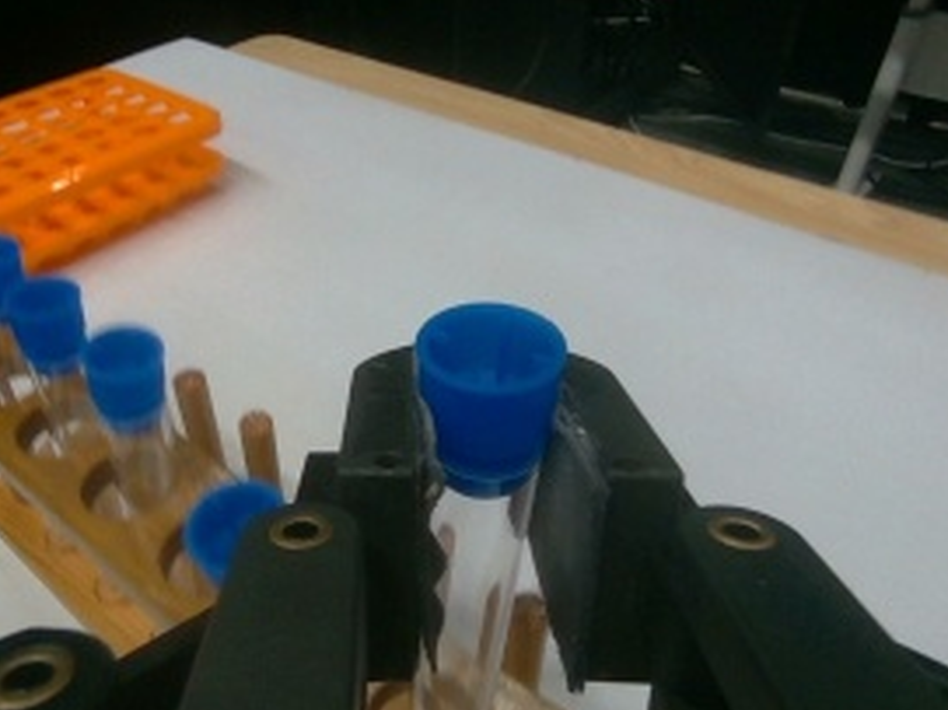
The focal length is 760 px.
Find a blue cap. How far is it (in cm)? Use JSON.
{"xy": [491, 348], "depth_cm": 8.2}
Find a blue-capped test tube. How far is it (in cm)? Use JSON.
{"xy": [43, 299], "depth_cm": 16.8}
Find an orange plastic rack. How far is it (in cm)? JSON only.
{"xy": [54, 166], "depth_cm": 39.2}
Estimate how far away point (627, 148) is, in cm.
53.5
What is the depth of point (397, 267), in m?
0.397
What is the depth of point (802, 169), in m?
1.792
